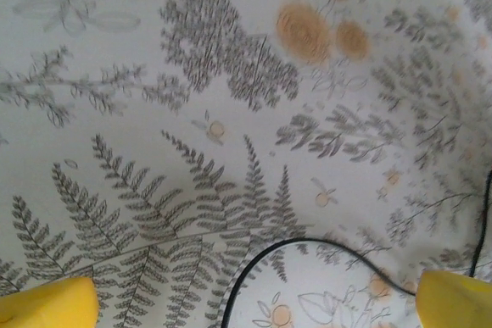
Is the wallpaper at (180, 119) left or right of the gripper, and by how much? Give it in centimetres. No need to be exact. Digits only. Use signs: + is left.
4
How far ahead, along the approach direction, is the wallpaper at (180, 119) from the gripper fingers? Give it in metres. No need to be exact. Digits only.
0.08
